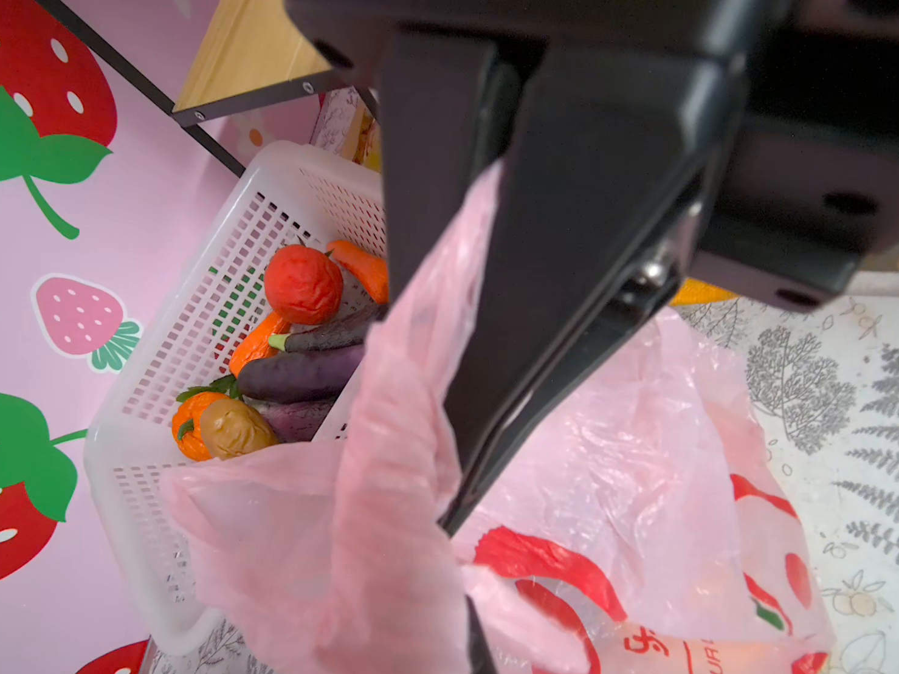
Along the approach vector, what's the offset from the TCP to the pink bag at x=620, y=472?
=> Roughly 1.9 in ahead of the tips.
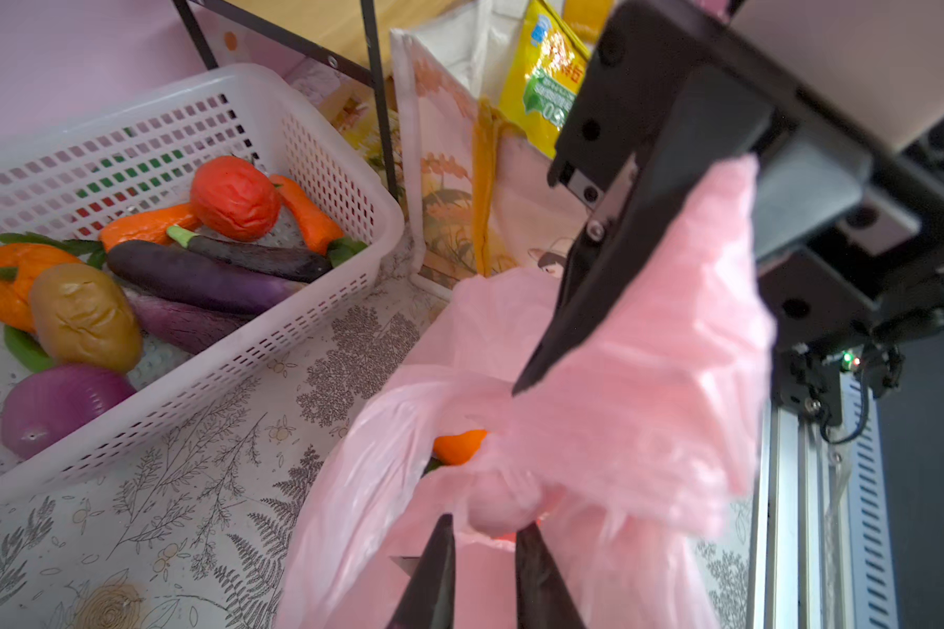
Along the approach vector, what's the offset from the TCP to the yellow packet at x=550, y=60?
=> Roughly 11.1 in ahead of the tips.
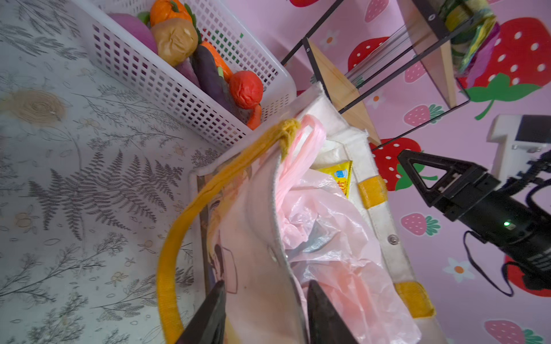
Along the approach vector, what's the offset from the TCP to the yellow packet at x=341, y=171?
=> Roughly 6.5 in ahead of the tips.
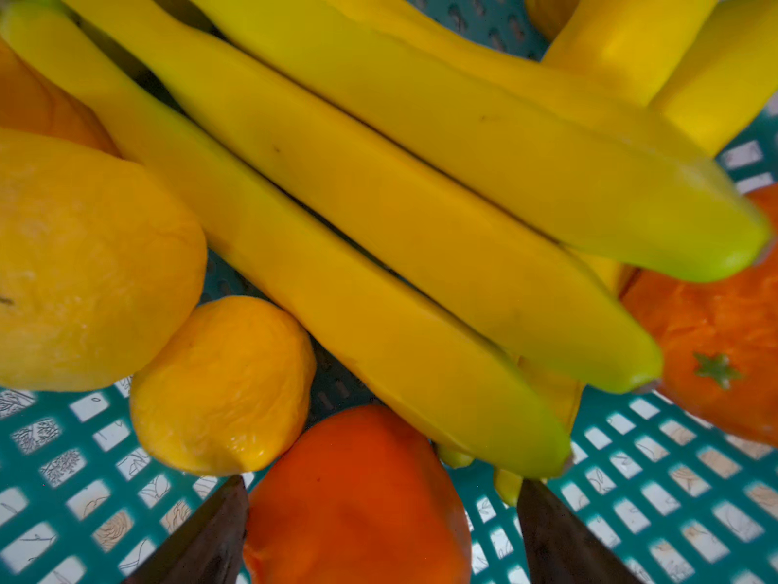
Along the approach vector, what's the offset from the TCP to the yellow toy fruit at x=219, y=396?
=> Roughly 0.4 in ahead of the tips.
